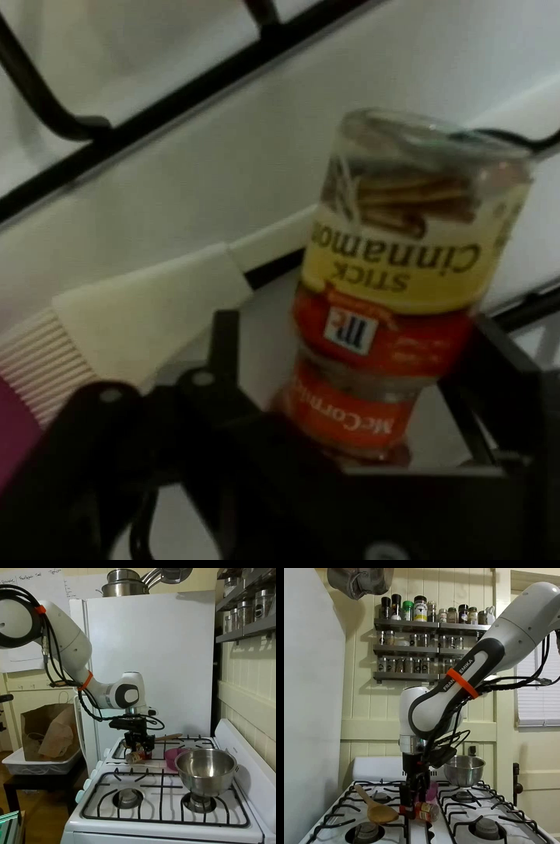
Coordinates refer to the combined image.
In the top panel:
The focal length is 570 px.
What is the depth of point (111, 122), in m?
0.19
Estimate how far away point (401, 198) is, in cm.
13.1
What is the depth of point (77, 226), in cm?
19.5
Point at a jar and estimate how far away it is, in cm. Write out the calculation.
Location: (399, 280)
Opposite edges: (301, 264), (472, 318)
Apparent span = sqrt((472 - 301)^2 + (318 - 264)^2) = 179 px
Actual span: about 4.6 cm
Depth = focal length * actual span / apparent span = 570 * 4.6 / 179 = 14.6 cm
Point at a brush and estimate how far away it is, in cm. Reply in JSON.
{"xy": [152, 304], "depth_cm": 19.5}
